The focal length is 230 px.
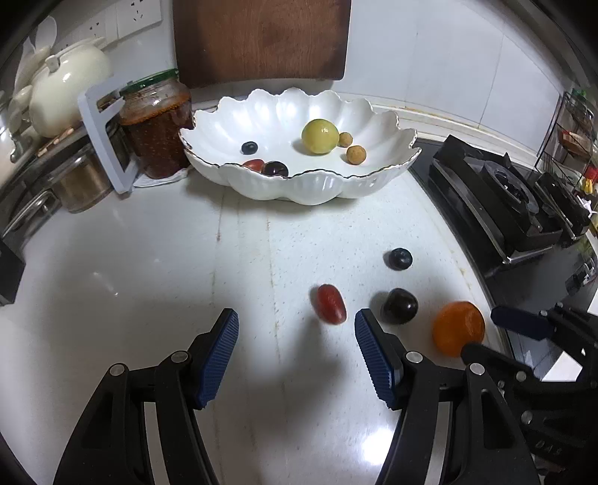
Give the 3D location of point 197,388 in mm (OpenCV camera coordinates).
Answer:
(-33, 46, 63)

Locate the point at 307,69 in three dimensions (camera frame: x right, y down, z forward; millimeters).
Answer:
(17, -290, 276)

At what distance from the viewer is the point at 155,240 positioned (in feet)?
0.683

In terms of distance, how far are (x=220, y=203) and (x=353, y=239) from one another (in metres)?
0.146

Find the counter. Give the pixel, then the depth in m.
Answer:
(150, 261), 0.193 m

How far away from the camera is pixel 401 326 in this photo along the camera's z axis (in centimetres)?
16.1

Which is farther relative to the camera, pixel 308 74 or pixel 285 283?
pixel 308 74

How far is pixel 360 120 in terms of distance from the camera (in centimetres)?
30.8

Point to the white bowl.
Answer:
(318, 187)

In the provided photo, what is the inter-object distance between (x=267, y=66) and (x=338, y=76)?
0.377ft

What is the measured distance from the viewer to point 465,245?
0.683 ft

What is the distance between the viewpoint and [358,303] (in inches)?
6.86

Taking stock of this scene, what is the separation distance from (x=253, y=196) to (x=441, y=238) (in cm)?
20.2

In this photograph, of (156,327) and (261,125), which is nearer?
(156,327)

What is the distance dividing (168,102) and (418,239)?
325 millimetres

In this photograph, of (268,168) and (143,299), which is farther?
(268,168)

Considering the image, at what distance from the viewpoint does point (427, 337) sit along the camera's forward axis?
0.155 m

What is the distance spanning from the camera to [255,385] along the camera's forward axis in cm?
13.6

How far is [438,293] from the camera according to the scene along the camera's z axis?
17.8 cm
